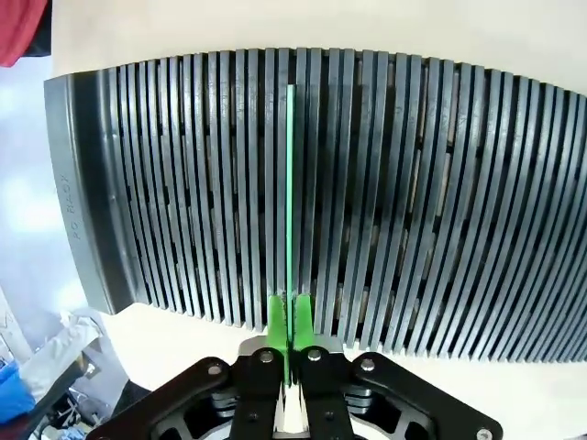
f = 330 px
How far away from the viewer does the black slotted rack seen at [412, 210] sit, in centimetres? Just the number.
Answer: 16.4
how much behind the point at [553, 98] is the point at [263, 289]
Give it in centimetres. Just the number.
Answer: 8.5
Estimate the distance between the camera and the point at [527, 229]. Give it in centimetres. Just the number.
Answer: 14.9
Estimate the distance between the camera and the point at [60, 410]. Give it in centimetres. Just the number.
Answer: 202.1
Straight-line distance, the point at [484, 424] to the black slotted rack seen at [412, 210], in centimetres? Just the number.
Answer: 11.3
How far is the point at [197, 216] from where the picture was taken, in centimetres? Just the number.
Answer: 19.4
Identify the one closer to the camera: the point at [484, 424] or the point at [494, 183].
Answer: point at [484, 424]
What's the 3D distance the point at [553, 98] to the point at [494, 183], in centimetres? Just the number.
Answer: 5.8
